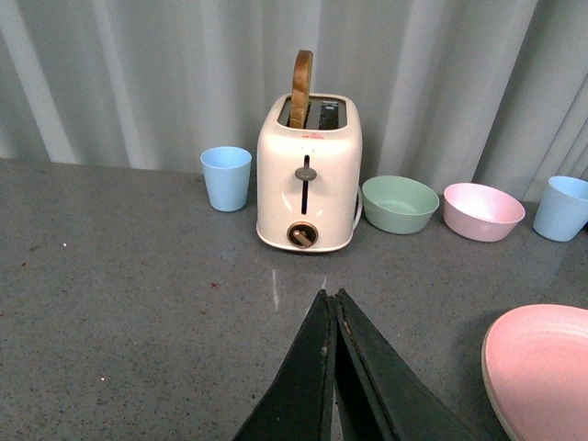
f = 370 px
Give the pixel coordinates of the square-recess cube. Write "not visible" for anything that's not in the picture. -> not visible
Find the distance between the surface at <560, 228> and the camera. Answer in centimeters. -> Around 55.2 cm
whats closer to the camera the surface at <55, 113> or the pink plate
Write "not visible" for anything that's not in the picture. -> The pink plate
